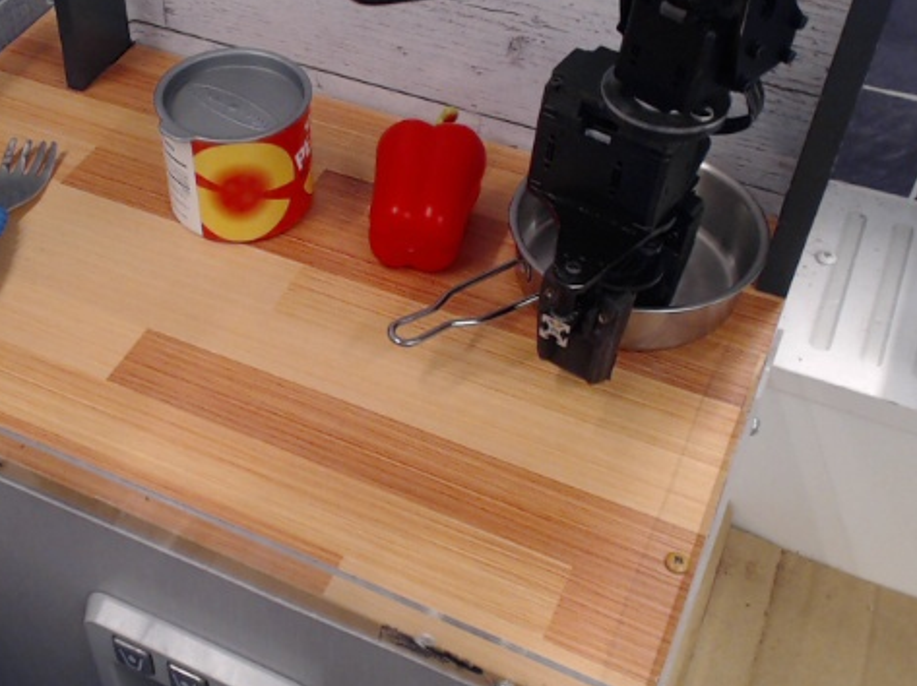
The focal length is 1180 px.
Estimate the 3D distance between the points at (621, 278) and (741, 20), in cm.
10.9
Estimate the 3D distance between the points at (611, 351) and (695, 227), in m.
0.061
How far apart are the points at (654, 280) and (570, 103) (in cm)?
9.8
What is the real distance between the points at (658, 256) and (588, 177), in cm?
6.5
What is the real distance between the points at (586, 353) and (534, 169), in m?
0.069
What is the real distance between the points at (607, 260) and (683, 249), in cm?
6.3
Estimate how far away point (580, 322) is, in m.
0.393
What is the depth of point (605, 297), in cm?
39.1
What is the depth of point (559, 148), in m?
0.394
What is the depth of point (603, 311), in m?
0.392
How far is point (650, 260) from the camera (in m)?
0.443
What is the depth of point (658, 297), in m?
0.451
